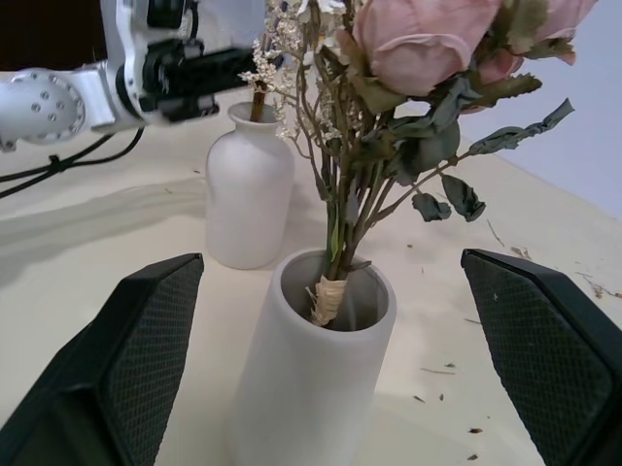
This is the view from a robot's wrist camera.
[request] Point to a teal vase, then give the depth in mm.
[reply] can't see any teal vase
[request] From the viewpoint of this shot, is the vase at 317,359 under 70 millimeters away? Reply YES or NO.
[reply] NO
